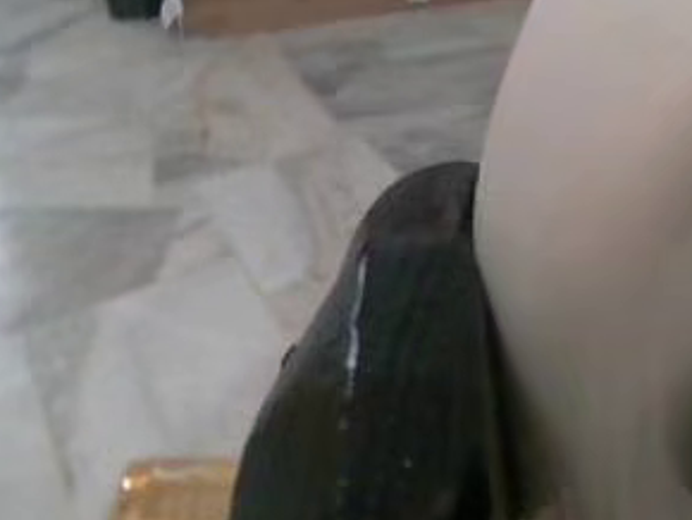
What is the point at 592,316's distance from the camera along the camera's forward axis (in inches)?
2.48

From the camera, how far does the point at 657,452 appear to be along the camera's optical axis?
0.071 meters

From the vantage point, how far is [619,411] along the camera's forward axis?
0.223 feet

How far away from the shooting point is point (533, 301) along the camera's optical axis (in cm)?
6.6

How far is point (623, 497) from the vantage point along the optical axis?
7.4cm

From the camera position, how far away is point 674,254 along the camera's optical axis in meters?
0.060

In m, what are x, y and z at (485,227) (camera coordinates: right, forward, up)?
(0.010, 0.071, 0.002)

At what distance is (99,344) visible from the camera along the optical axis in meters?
1.345

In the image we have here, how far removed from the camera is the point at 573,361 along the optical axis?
0.066m

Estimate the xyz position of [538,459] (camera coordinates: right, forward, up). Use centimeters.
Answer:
(1.5, 7.3, -1.5)

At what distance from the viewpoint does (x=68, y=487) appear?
3.786ft
